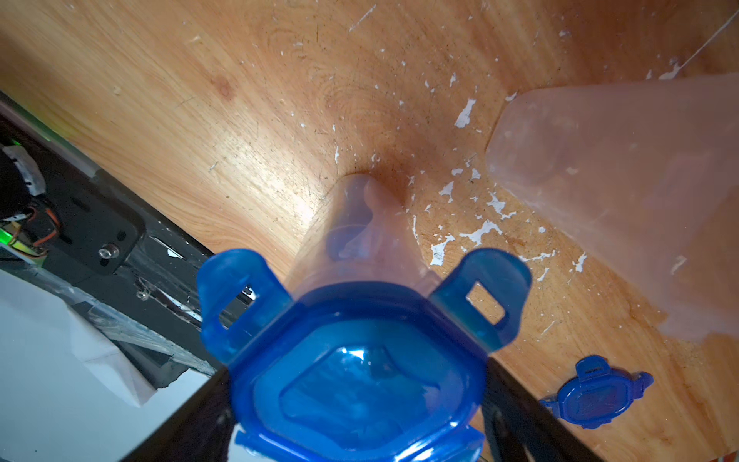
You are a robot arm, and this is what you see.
Which one's nearer, the point at (398, 328) or the point at (334, 147)?
point at (398, 328)
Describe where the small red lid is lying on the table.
The small lid is blue, at lower right.
Let me know the depth of the blue four-tab lid at (356, 379). I need it in centimetres. Round it. Leave out the unit.
8
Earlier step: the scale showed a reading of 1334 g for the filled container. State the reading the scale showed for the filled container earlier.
The scale showed 1334 g.
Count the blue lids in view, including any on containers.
There are two blue lids.
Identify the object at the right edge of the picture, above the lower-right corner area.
A translucent plastic container
